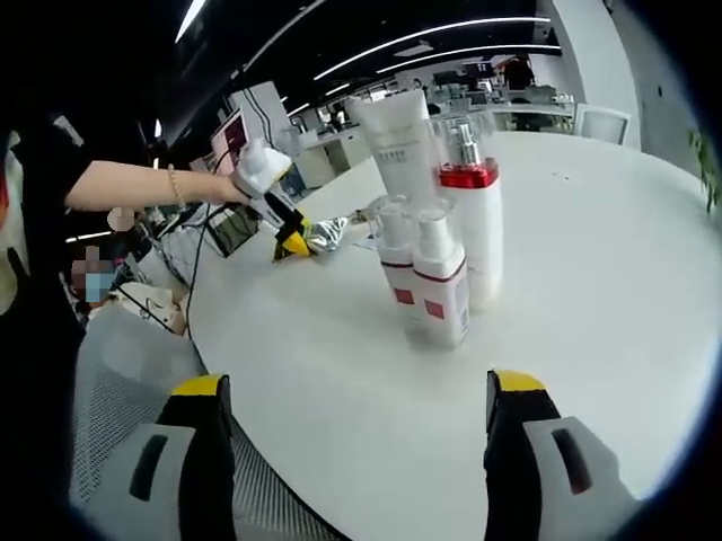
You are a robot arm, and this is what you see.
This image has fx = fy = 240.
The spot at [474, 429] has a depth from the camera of 123 mm.
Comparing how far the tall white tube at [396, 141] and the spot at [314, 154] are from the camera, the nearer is the tall white tube at [396, 141].
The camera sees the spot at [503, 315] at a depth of 186 mm.
